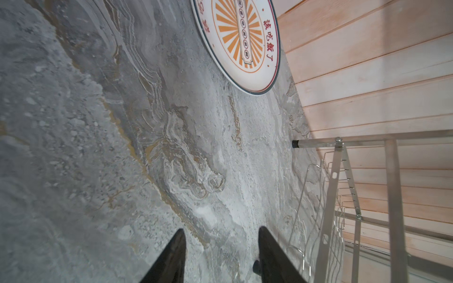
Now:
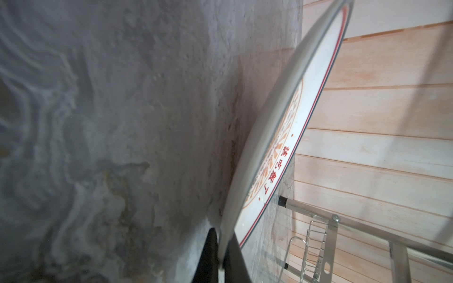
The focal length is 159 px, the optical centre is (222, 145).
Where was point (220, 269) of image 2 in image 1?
on the gripper
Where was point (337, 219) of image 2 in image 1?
[339, 140]
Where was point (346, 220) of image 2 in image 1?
[348, 139]
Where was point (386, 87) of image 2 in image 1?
[356, 18]
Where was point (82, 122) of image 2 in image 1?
[165, 92]
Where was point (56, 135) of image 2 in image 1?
[160, 96]
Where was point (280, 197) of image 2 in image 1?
[293, 141]
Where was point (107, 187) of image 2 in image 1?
[176, 115]
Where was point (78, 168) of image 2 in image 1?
[167, 107]
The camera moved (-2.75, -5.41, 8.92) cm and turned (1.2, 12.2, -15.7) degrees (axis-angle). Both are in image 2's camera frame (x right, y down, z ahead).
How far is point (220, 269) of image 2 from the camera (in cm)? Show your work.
Match in image 1: it moves with the camera, so can't triangulate
Depth ≈ 7.2 cm
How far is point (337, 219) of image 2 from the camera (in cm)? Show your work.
Match in image 1: (339, 140)
Lens distortion: small, but non-square pixels can throw off triangulation
Depth ≈ 22.8 cm
